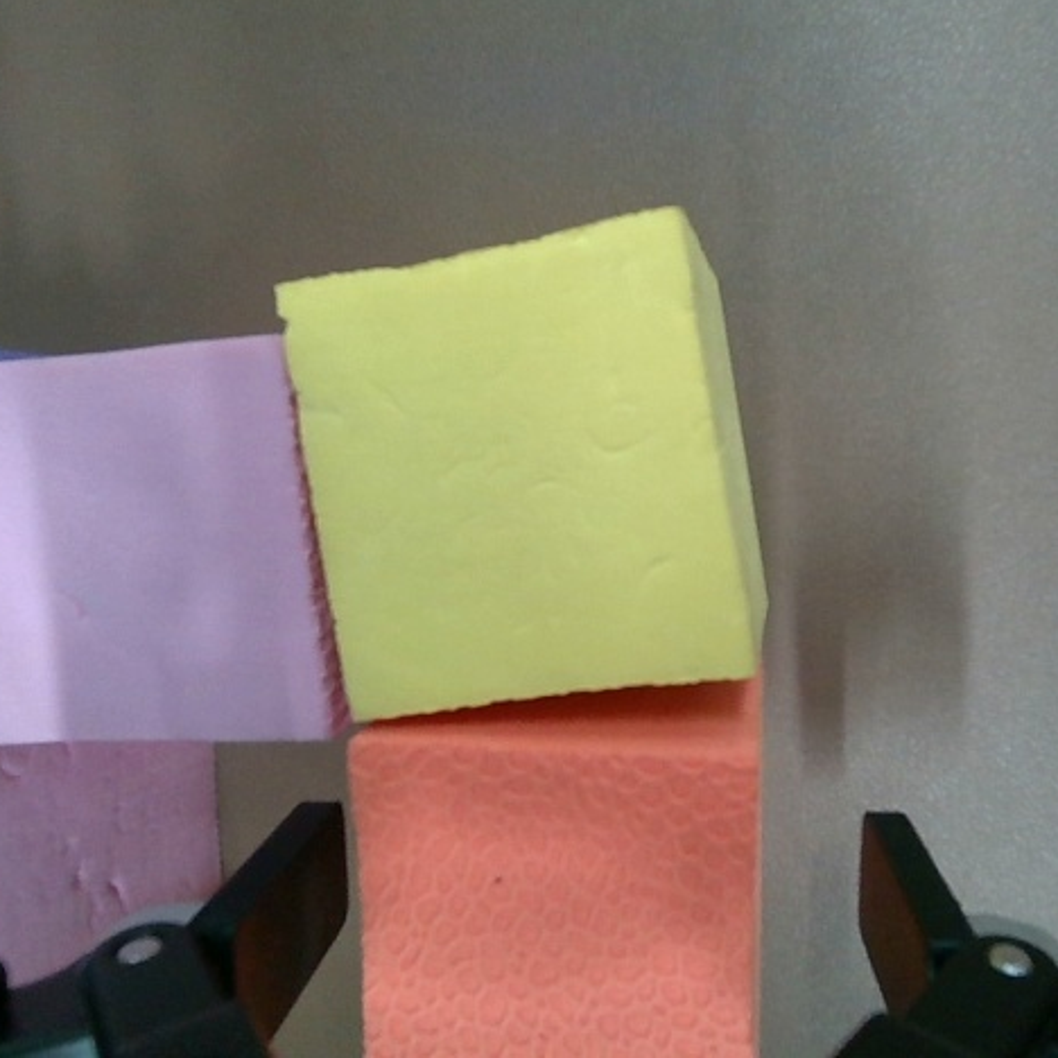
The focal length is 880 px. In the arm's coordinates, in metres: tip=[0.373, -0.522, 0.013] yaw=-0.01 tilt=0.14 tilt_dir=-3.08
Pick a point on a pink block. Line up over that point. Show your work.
Pink block: pixel (559, 848)
Going straight down, the gripper lands at: (605, 855)
Error right in the image ≈ 0.003 m
Error up in the image ≈ 0.023 m
Image right, in the arm's axes = (cos(yaw), sin(yaw)) = (cos(-0.01), sin(-0.01)) = (1.000, -0.010)
Image up, in the arm's axes = (-sin(yaw), cos(yaw)) = (0.010, 1.000)
Move = error right × image right + error up × image up = 0.003 × (1.000, -0.010) + 0.023 × (0.010, 1.000) = (0.003, 0.023) m
Goal = tip + move = (0.373, -0.522) + (0.003, 0.023) = (0.376, -0.499) m
Distance to move = √(0.003² + 0.023²) = 0.023 m
Lined up to begin with (within 0.02 m)? 0.023 ≥ 0.02, so no
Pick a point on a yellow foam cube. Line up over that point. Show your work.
Yellow foam cube: pixel (521, 412)
Going straight down, the gripper lands at: (605, 855)
Error right in the image ≈ -0.002 m
Error up in the image ≈ 0.082 m
Image right, in the arm's axes = (cos(yaw), sin(yaw)) = (cos(-0.01), sin(-0.01)) = (1.000, -0.010)
Image up, in the arm's axes = (-sin(yaw), cos(yaw)) = (0.010, 1.000)
Move = error right × image right + error up × image up = -0.002 × (1.000, -0.010) + 0.082 × (0.010, 1.000) = (-0.001, 0.082) m
Goal = tip + move = (0.373, -0.522) + (-0.001, 0.082) = (0.372, -0.440) m
Distance to move = √((-0.001)² + 0.082²) = 0.082 m
Lined up to begin with (within 0.02 m)? 0.082 ≥ 0.02, so no
